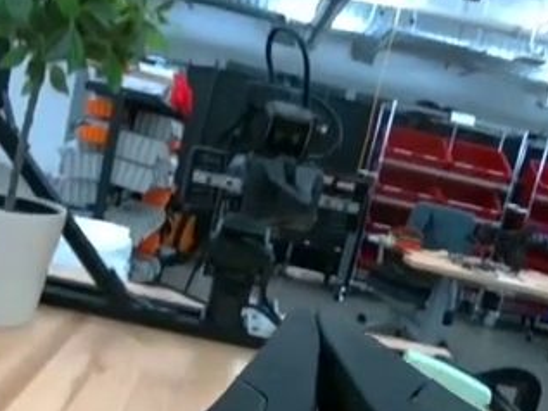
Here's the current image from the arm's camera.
(1) Taking the plant pot at pixel x=6, y=258 as the closer one, how much farther is pixel x=173, y=240? (Unit: feet) Answer in a sentence.
Solution: The offset in depth of pixel x=173, y=240 relative to the plant pot at pixel x=6, y=258 is 10.6 ft.
(2) How far does the camera sit from pixel x=70, y=194? (Unit: feet) Tell me briefly.
Solution: In camera coordinates, pixel x=70, y=194 has a depth of 8.5 ft.
(3) Any idea how far pixel x=510, y=259 is from the plant pot at pixel x=6, y=258? (Unit: feet) Answer in a sentence.
Solution: Going straight from pixel x=510, y=259 to the plant pot at pixel x=6, y=258 covers 9.0 ft.
(4) Depth estimate for pixel x=225, y=31, please. (Unit: feet) Tell me briefly.
Solution: The depth at pixel x=225, y=31 is 16.1 ft.
(5) Pixel x=351, y=18 from pixel x=70, y=194, distance? (Unit: feet) Tell me briefly.
Solution: The 3D distance between pixel x=351, y=18 and pixel x=70, y=194 comes to 10.7 ft.
